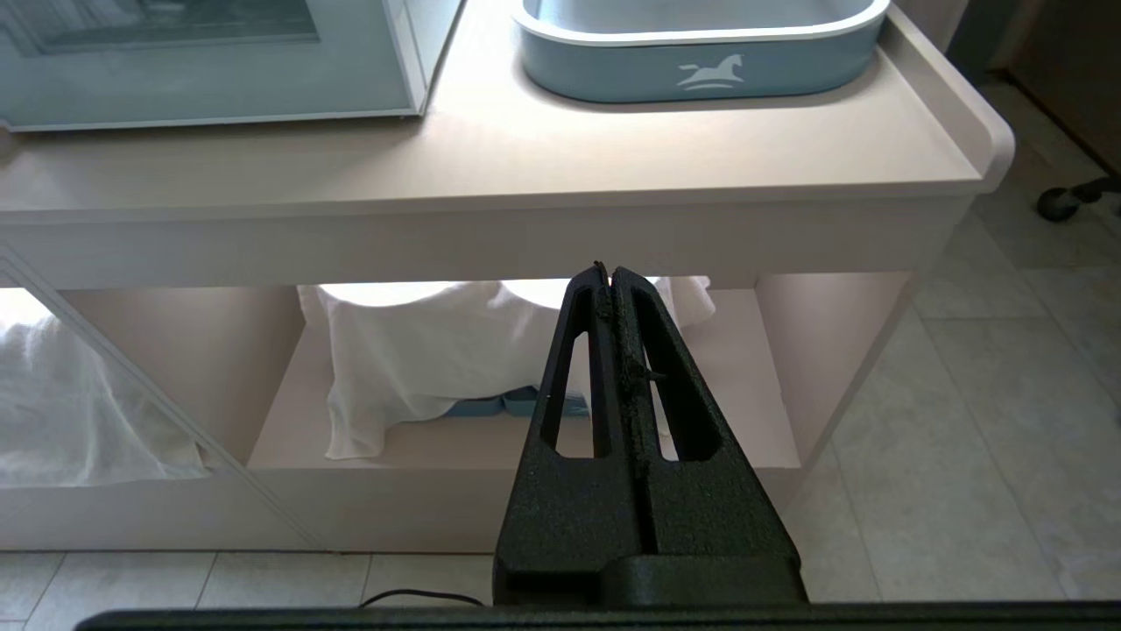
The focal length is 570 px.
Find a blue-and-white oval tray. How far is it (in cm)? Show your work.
Location: (700, 60)
Opposite edges: (518, 51), (874, 51)
Apparent span = 874 - 518 = 356 px
Real span ≈ 31.8 cm
Distance = focal length × real span / apparent span = 570 × 31.8 / 356 = 50.9 cm
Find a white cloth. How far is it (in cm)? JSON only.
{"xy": [411, 350], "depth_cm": 76.3}
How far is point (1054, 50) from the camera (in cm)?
193.3
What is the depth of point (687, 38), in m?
0.469
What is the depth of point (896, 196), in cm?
43.1
